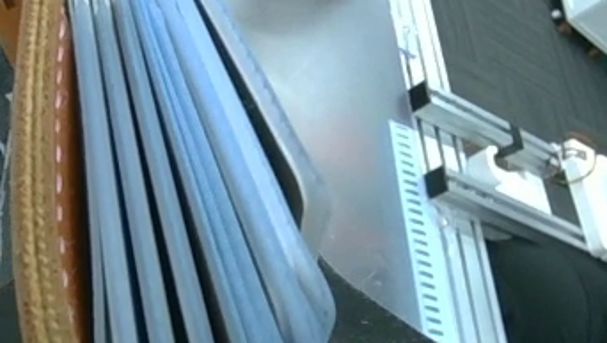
Question: Which is closer: the spot at (382,219), the spot at (508,9)?
Answer: the spot at (382,219)

Question: Report the depth value at the spot at (300,52).
Answer: 77.1 centimeters

Question: For this image, determine the depth of the spot at (499,175).
Answer: 91.2 centimeters

Question: What depth would a depth sensor at the camera report for the spot at (446,123)?
Answer: 88.5 centimeters

Question: How far would I have to move to get from the spot at (508,9) to the spot at (490,256) in a straight line?
Answer: 296.5 centimeters

Question: I want to know how far the spot at (414,164) is from the spot at (300,52).
Answer: 17.0 centimeters

